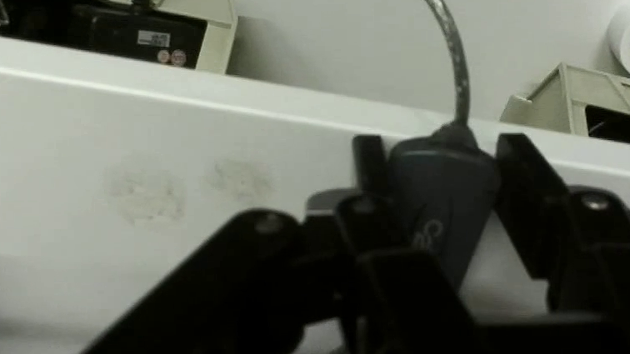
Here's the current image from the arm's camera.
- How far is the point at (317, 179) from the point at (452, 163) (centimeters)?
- ~4.3 centimeters.
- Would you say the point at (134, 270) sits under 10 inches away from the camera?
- Yes.
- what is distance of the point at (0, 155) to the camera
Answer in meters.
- ~0.179 meters.
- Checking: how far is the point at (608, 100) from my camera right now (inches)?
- ~18.6 inches.
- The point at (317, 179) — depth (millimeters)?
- ~177 millimeters.
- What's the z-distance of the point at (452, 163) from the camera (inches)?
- ~5.9 inches.
